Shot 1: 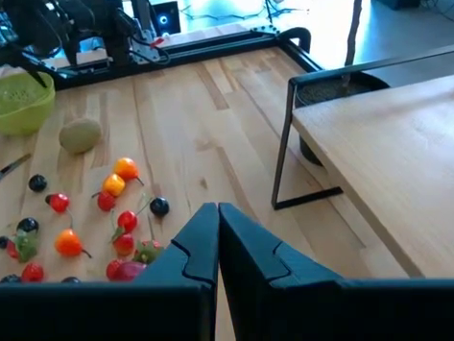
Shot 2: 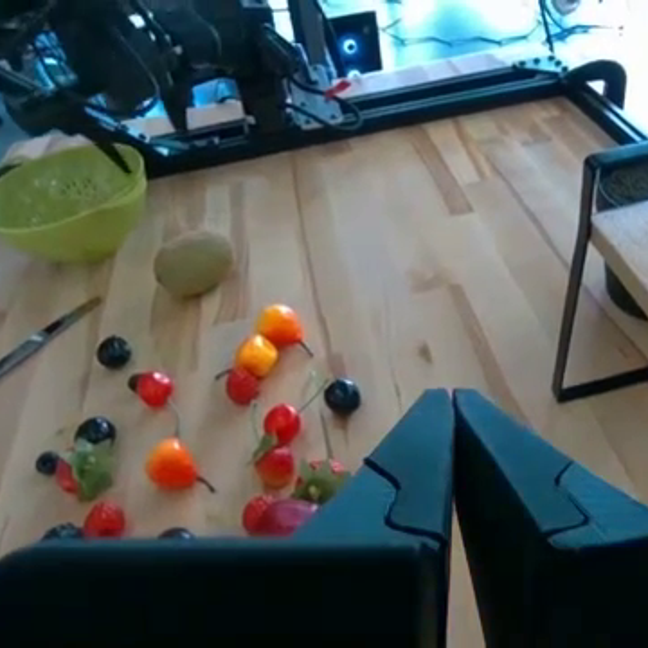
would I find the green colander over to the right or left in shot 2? left
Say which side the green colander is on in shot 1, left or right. left
